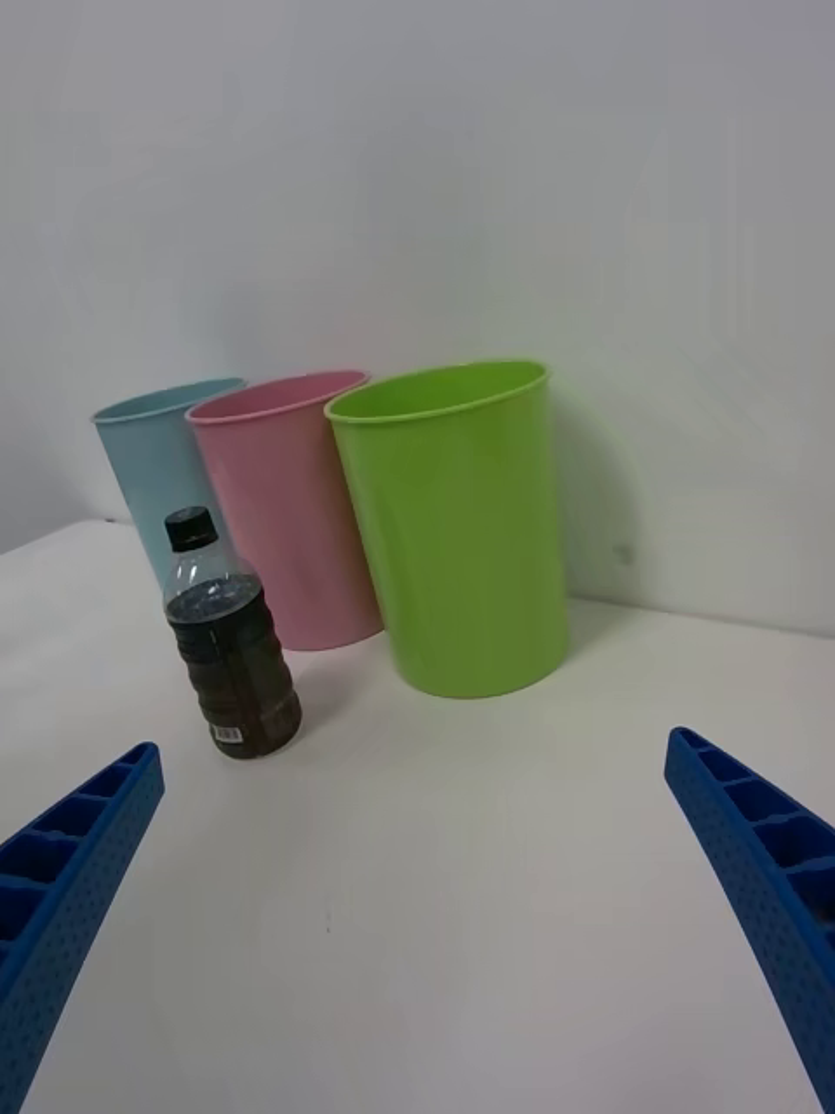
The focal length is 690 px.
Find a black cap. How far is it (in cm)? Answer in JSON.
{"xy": [190, 528], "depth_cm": 44.6}
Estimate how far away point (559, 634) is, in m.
0.53
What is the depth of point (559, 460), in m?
0.57
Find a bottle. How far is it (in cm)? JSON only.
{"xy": [225, 629], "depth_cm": 45.6}
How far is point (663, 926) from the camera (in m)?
0.33
